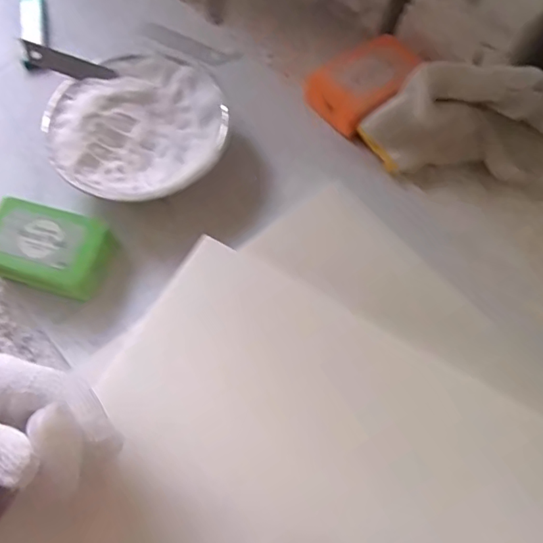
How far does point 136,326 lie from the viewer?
0.380 meters

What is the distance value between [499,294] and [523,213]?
0.081m

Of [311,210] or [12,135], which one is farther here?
[12,135]

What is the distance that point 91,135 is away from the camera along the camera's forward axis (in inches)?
16.59

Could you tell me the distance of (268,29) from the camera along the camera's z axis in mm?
554

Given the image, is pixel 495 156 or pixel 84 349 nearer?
pixel 84 349

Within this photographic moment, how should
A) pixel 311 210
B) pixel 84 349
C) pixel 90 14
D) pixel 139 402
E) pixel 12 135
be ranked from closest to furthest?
pixel 139 402, pixel 84 349, pixel 311 210, pixel 12 135, pixel 90 14

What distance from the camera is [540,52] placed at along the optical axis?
449 millimetres

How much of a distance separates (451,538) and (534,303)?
18.8 centimetres

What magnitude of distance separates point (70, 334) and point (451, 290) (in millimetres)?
295

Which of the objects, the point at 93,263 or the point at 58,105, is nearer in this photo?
the point at 93,263

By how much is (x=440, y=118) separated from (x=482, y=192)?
0.234ft

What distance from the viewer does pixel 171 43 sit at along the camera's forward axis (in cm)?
51.9

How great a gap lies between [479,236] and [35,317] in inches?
14.19

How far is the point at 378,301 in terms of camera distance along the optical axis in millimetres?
407

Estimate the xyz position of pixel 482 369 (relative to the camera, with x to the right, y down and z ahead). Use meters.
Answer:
(0.149, 0.071, 0.395)

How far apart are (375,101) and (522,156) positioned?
13.3 centimetres

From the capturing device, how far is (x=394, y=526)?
0.336 m

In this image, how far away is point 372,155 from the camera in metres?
0.459

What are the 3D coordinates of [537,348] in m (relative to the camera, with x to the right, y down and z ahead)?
(0.190, 0.057, 0.405)

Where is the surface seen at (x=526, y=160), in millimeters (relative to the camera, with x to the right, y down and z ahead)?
(210, -91, 476)

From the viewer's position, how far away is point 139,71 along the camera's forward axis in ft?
1.508

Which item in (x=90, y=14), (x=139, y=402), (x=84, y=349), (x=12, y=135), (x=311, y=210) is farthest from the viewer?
(x=90, y=14)
